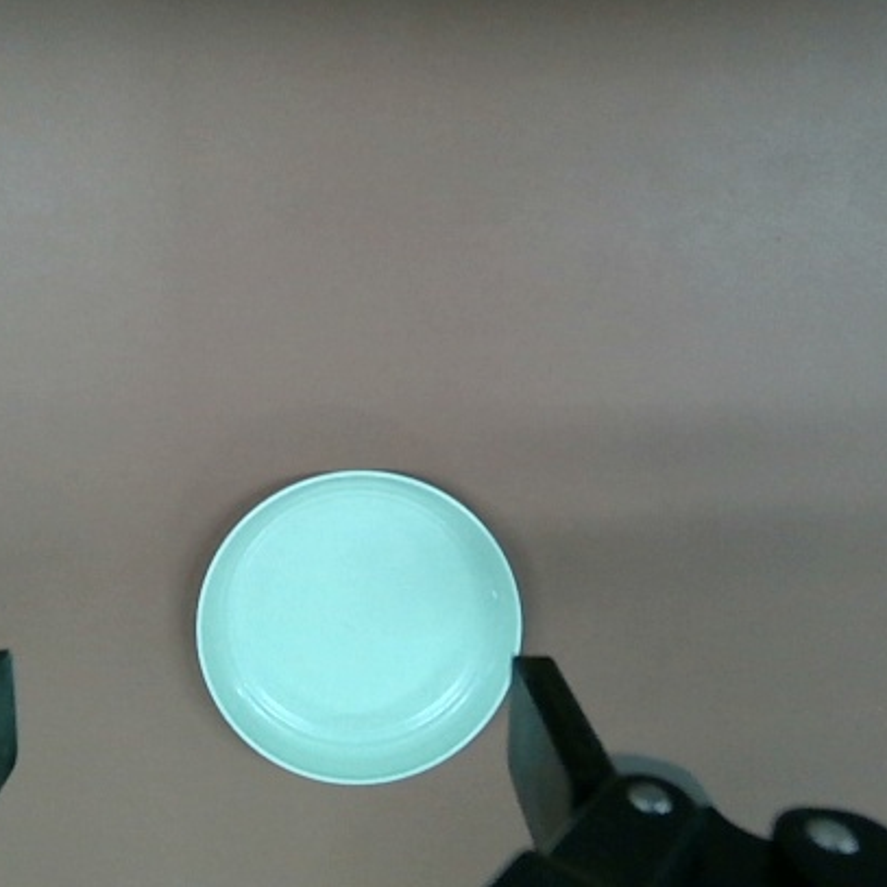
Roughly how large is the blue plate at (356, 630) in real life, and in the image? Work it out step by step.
True size ≈ 19.8 cm
Edge pixels: (197, 627), (519, 627)
Apparent size = 519 - 197 = 322 px
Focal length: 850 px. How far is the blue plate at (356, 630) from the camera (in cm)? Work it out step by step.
Distance from the camera = focal length · true size / apparent size = 850 · 19.8 / 322 = 52.3 cm
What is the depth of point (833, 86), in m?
0.519
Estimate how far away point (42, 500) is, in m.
0.528
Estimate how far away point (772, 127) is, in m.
0.520
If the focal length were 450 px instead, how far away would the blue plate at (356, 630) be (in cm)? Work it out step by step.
Distance from the camera = focal length · true size / apparent size = 450 · 19.8 / 322 = 27.7 cm
